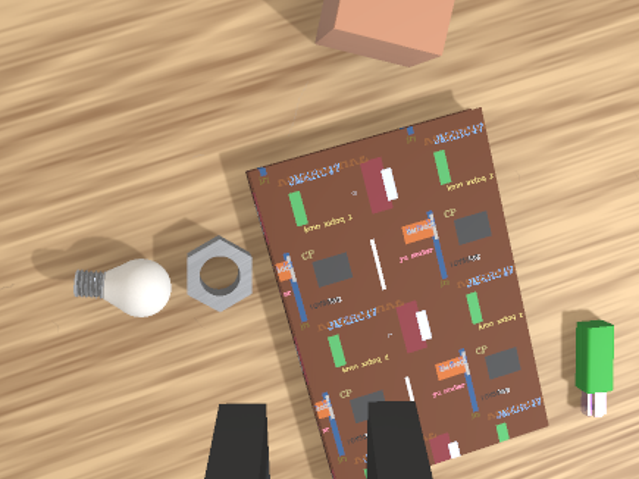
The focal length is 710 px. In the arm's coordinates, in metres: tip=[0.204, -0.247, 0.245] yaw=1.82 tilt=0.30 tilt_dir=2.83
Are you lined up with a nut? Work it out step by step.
Nut: pixel (225, 294)
Where the gripper would land: (248, 271)
Offset right in the picture ~ -0.011 m
Offset up in the picture ~ -0.012 m
Picture right, in the arm's axes = (cos(yaw), sin(yaw)) = (cos(1.82), sin(1.82)) = (-0.247, 0.969)
Picture up, in the arm's axes = (-sin(yaw), cos(yaw)) = (-0.969, -0.247)
Move = offset right * picture right + offset up * picture up = -0.011 * (-0.247, 0.969) + (-0.012) * (-0.969, -0.247) = (0.014, -0.008) m
Goal = tip + move = (0.204, -0.247) + (0.014, -0.008) = (0.218, -0.255) m
Length of the move = sqrt(0.014**2 + (-0.008)**2) = 0.016 m
Lined up (within 0.02 m)? 0.016 < 0.02, so yes
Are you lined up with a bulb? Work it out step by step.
Bulb: pixel (128, 287)
Where the gripper would land: (248, 271)
Offset right in the picture ~ -0.057 m
Offset up in the picture ~ -0.003 m
Picture right, in the arm's axes = (cos(yaw), sin(yaw)) = (cos(1.82), sin(1.82)) = (-0.247, 0.969)
Picture up, in the arm's axes = (-sin(yaw), cos(yaw)) = (-0.969, -0.247)
Move = offset right * picture right + offset up * picture up = -0.057 * (-0.247, 0.969) + (-0.003) * (-0.969, -0.247) = (0.017, -0.054) m
Goal = tip + move = (0.204, -0.247) + (0.017, -0.054) = (0.221, -0.301) m
Length of the move = sqrt(0.017**2 + (-0.054)**2) = 0.057 m
Lined up (within 0.02 m)? 0.057 >= 0.02, so no
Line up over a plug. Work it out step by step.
Plug: pixel (594, 365)
Where the gripper would land: (248, 271)
Offset right in the picture ~ 0.193 m
Offset up in the picture ~ -0.065 m
Picture right, in the arm's axes = (cos(yaw), sin(yaw)) = (cos(1.82), sin(1.82)) = (-0.247, 0.969)
Picture up, in the arm's axes = (-sin(yaw), cos(yaw)) = (-0.969, -0.247)
Move = offset right * picture right + offset up * picture up = 0.193 * (-0.247, 0.969) + (-0.065) * (-0.969, -0.247) = (0.015, 0.203) m
Goal = tip + move = (0.204, -0.247) + (0.015, 0.203) = (0.219, -0.044) m
Length of the move = sqrt(0.015**2 + 0.203**2) = 0.204 m
Lined up before moving (within 0.02 m)? 0.204 >= 0.02, so no
